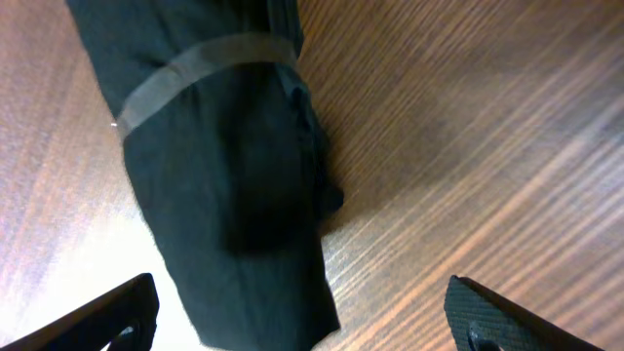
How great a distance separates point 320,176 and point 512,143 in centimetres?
9.5

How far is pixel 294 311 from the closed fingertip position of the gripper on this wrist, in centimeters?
2.6

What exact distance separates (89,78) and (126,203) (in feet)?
0.290

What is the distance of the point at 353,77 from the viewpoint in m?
0.160

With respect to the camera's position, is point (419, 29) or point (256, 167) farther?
point (419, 29)

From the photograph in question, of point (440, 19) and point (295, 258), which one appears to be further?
point (440, 19)

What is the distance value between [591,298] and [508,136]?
90mm

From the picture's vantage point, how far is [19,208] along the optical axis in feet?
0.873

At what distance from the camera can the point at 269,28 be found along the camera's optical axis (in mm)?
124

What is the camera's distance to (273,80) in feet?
0.400

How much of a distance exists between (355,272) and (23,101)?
0.270 m

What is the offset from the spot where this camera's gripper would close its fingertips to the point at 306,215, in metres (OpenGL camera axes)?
(-0.001, 0.018, -0.030)

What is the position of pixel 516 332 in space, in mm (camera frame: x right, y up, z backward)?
(44, -34, -67)

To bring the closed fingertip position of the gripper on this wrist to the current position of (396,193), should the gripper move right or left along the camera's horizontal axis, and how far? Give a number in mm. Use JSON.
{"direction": "right", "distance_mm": 46}

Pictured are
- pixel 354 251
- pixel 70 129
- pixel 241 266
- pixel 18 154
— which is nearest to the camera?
pixel 241 266

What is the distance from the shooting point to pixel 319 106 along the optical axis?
16.9 centimetres

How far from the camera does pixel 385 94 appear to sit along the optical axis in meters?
0.158

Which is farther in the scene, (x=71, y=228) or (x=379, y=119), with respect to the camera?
(x=71, y=228)

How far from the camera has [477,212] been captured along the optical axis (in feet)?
0.518

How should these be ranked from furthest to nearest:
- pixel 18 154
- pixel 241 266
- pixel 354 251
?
pixel 18 154
pixel 354 251
pixel 241 266

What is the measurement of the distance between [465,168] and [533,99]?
41mm

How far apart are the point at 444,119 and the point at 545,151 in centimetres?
4.7

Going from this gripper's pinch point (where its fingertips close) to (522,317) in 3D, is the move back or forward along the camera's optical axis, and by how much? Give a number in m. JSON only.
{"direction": "back", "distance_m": 0.027}

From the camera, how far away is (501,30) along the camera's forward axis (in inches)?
5.41

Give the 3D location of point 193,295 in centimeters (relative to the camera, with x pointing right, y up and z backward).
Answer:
(-4.8, -5.1, -13.2)

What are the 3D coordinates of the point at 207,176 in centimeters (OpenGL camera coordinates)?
(-3.8, -0.1, -11.9)

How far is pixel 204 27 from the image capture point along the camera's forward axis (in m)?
0.118
